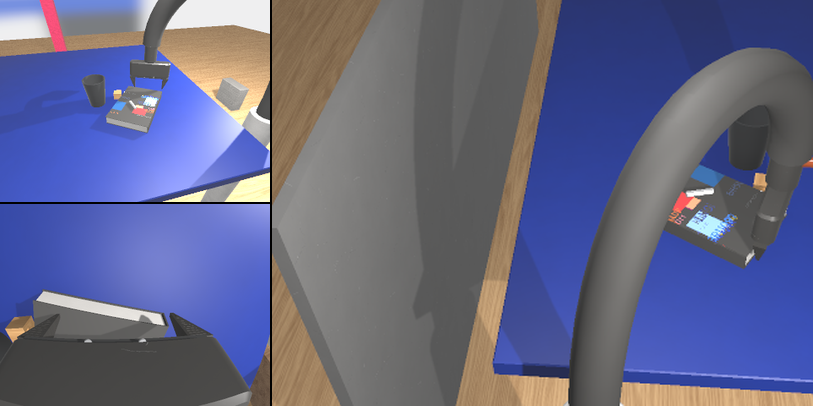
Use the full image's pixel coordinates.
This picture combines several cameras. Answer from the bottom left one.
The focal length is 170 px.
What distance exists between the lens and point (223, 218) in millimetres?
142

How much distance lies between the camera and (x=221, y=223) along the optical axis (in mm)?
145

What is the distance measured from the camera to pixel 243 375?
299 mm

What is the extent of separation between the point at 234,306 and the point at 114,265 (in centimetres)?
15.9

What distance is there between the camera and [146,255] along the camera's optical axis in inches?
6.21

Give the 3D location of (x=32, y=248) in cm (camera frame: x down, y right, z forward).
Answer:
(-5.5, -10.2, 14.2)

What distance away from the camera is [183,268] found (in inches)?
6.59

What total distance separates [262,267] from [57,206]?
0.242 metres

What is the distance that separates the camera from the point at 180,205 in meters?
0.135

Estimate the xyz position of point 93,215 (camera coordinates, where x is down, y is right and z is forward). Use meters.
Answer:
(-0.080, -0.036, 0.134)

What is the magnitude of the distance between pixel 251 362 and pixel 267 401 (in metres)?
1.045

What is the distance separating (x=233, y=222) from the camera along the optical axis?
0.474ft

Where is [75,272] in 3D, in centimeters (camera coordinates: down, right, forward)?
(-3.2, -5.9, 16.0)

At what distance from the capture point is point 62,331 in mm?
165

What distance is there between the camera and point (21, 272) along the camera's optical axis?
153 millimetres
